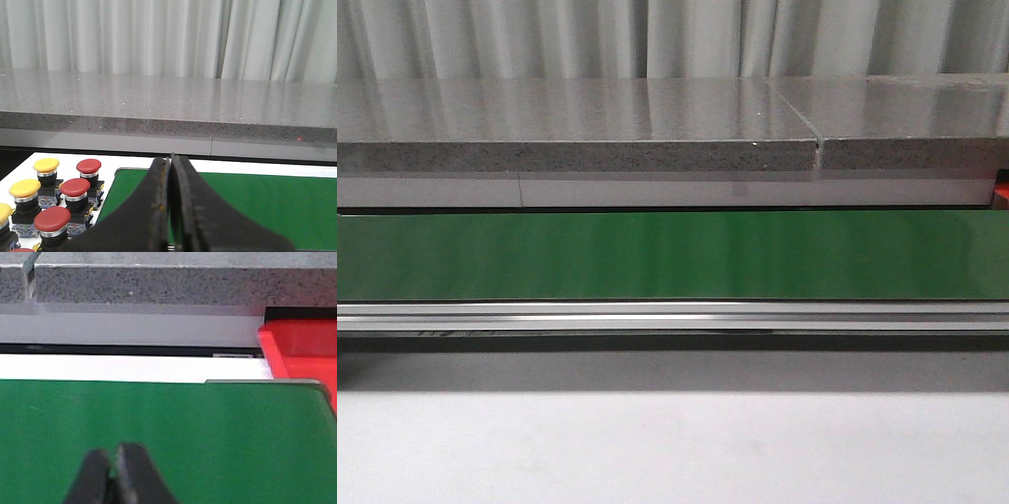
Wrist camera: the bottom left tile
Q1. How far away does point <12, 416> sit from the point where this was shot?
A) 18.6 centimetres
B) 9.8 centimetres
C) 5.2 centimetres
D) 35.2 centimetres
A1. D

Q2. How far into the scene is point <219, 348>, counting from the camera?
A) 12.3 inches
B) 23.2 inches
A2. B

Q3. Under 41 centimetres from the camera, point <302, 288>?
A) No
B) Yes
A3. A

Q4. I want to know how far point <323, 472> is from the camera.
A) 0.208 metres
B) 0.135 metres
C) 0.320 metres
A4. C

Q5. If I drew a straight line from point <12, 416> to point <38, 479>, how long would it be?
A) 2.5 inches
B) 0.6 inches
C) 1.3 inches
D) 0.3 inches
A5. A

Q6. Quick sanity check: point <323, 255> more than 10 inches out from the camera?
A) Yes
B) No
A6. A

